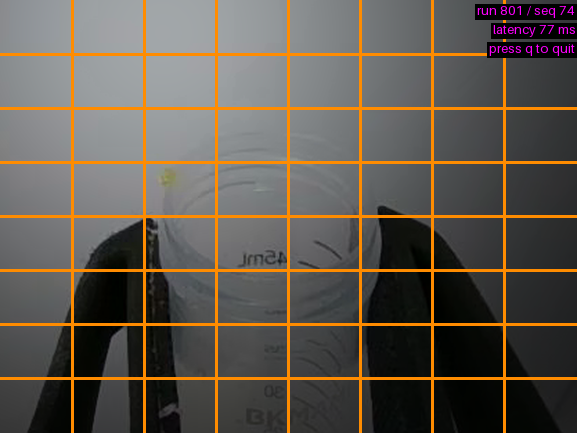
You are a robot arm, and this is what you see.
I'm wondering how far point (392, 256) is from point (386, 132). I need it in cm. Approx. 24.5 cm.
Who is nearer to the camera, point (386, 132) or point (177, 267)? Point (177, 267).
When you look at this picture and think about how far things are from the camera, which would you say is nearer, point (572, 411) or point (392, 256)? Point (392, 256).
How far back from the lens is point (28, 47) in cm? Approx. 34.4 cm.
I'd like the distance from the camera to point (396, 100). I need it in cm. Approx. 38.5 cm.
